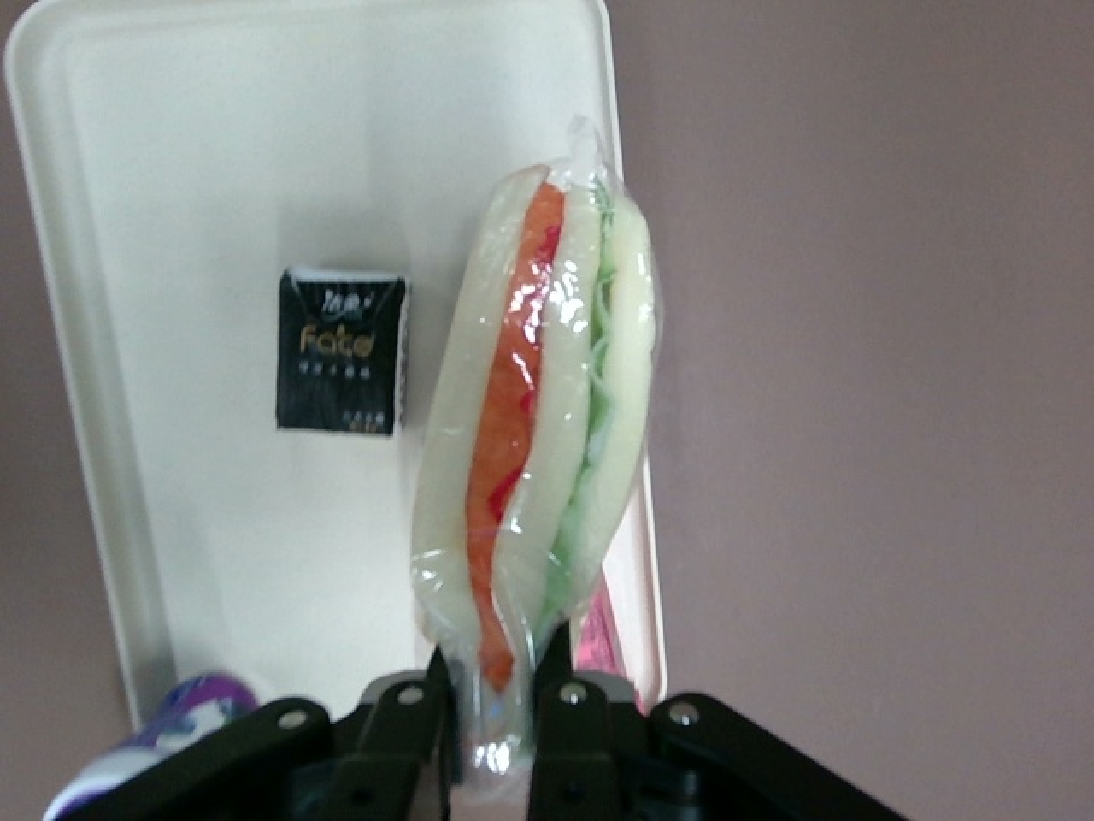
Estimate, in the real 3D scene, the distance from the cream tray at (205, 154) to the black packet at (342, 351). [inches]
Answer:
around 4.6 inches
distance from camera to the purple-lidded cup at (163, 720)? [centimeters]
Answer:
around 30.3 centimeters
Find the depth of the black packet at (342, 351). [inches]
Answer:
around 11.4 inches
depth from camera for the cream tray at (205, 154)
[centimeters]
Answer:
around 30.4 centimeters
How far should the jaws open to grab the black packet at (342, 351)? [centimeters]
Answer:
around 5.3 centimeters
